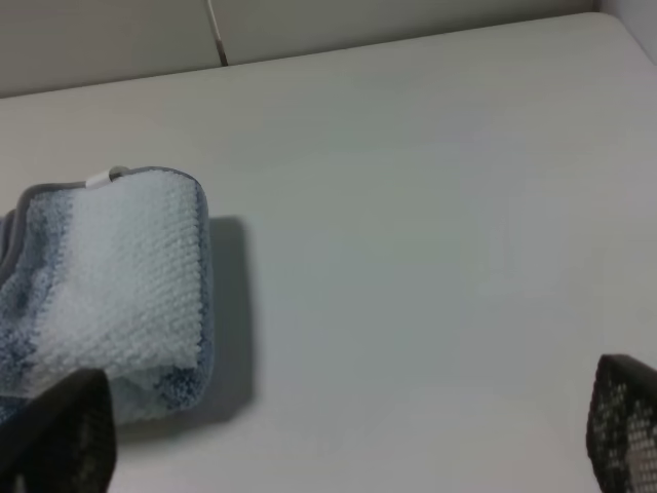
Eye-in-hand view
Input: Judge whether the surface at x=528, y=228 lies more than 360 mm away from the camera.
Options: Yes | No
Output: Yes
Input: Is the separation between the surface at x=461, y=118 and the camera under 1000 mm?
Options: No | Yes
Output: Yes
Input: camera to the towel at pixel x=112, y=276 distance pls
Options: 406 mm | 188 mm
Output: 406 mm
